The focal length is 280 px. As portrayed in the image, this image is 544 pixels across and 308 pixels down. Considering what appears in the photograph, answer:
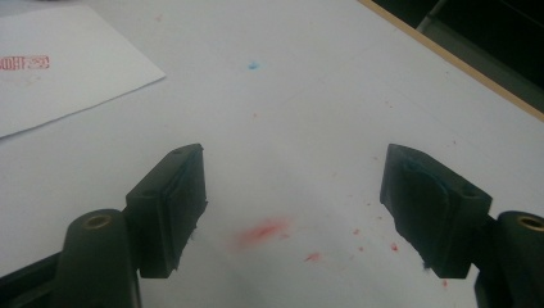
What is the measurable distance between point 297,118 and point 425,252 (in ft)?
0.504

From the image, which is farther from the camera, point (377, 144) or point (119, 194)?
point (377, 144)

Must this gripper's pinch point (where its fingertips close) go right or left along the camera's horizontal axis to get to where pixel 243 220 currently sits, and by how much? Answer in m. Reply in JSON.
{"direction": "left", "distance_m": 0.025}

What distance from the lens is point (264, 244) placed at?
0.502 ft

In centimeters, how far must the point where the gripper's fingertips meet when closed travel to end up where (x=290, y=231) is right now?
6.3

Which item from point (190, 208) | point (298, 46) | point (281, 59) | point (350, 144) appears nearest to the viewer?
point (190, 208)

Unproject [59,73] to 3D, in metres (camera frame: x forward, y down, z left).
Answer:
(0.180, -0.052, 0.138)

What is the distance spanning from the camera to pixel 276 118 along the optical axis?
0.214 meters

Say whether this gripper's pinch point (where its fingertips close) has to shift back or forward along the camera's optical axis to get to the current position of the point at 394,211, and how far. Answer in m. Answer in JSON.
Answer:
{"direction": "back", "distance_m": 0.018}

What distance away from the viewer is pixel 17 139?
14.7 cm

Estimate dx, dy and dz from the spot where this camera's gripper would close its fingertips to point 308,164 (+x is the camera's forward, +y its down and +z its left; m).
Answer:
(0.084, 0.001, -0.017)

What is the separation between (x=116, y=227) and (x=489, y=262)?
0.086m

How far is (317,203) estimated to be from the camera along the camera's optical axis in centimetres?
18.0

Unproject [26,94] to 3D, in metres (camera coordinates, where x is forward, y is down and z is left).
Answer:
(0.164, -0.035, 0.145)

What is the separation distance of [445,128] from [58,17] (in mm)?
354

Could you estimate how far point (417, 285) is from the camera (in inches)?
6.53

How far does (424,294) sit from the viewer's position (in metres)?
0.164

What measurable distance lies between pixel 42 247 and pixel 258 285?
99 millimetres

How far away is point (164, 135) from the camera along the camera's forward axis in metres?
0.175

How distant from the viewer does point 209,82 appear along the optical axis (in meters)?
0.216

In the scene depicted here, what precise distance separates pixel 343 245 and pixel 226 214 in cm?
7.2

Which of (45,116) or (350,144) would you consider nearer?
(45,116)

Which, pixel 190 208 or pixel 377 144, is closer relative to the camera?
pixel 190 208

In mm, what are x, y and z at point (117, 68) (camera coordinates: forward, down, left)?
(197, -60, 109)

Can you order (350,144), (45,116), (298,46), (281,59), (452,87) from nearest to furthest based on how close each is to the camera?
1. (45,116)
2. (350,144)
3. (281,59)
4. (298,46)
5. (452,87)

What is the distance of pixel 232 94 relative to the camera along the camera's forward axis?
21.6cm

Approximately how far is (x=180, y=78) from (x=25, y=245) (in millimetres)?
136
